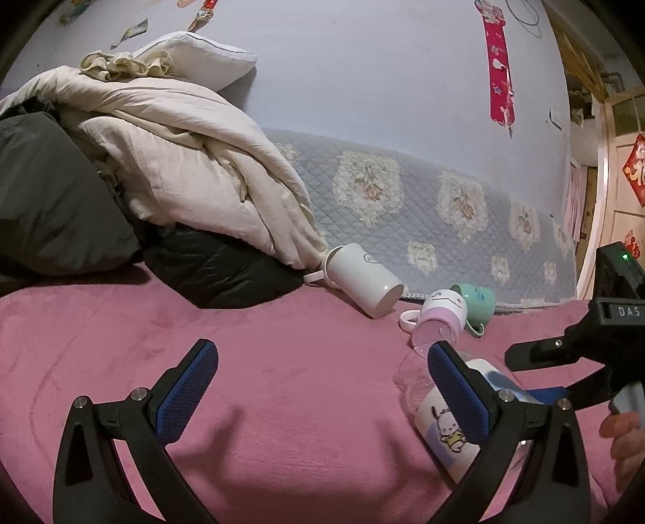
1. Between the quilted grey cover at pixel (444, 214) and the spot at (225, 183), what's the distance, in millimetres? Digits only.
566
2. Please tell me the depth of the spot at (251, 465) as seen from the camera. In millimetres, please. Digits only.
111
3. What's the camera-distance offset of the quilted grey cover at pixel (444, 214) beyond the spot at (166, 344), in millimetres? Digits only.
403
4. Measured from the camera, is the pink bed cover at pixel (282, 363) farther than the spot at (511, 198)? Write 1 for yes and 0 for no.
0
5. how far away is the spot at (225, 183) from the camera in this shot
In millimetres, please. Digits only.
303
